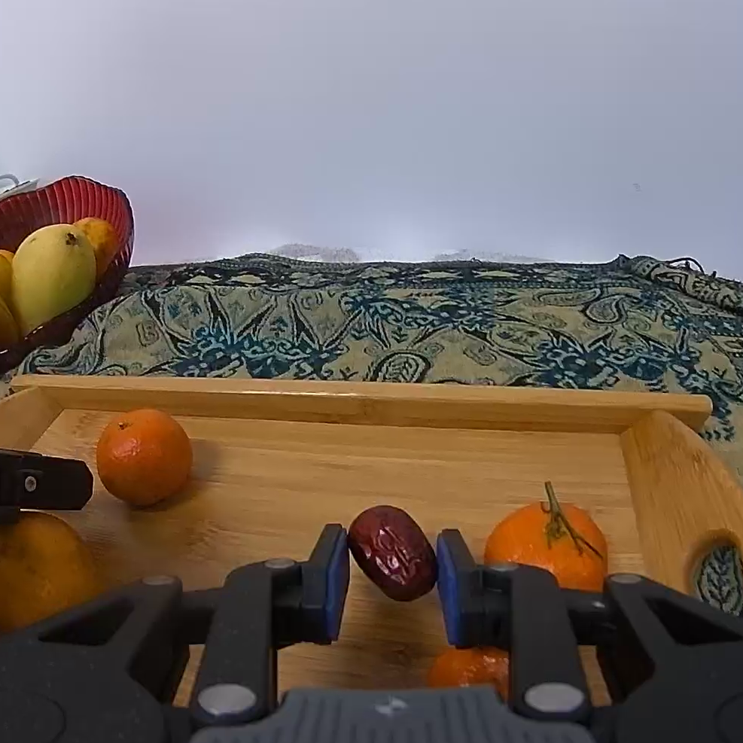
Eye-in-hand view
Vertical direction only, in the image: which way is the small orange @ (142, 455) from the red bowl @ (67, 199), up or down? down
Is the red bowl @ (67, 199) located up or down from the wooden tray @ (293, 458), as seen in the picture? up
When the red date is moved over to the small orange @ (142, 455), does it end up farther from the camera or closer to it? farther
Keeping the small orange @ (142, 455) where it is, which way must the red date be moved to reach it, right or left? left
